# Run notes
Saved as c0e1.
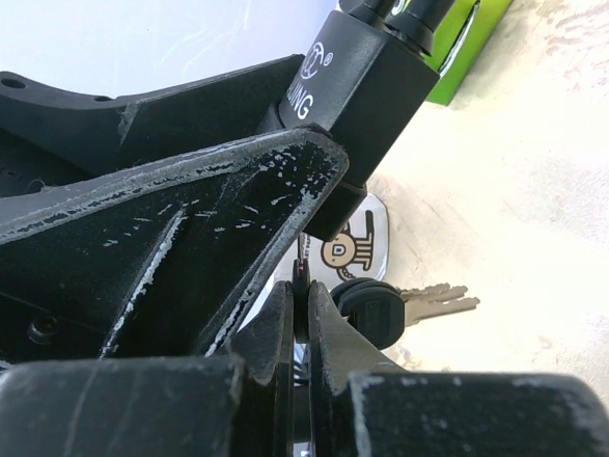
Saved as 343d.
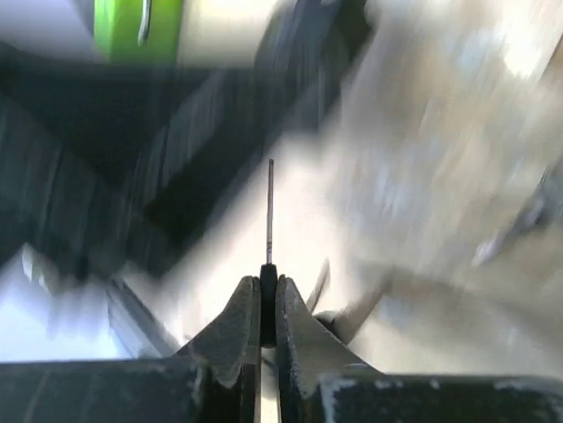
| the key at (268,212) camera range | 26.0 centimeters |
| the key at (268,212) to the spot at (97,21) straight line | 21.1 centimeters |
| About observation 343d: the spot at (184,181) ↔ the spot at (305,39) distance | 5.3 centimeters |
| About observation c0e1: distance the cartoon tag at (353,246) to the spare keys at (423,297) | 21.5 centimeters |
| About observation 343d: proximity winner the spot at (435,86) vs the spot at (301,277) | The spot at (435,86) |
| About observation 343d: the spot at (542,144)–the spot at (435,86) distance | 4.3 centimeters |
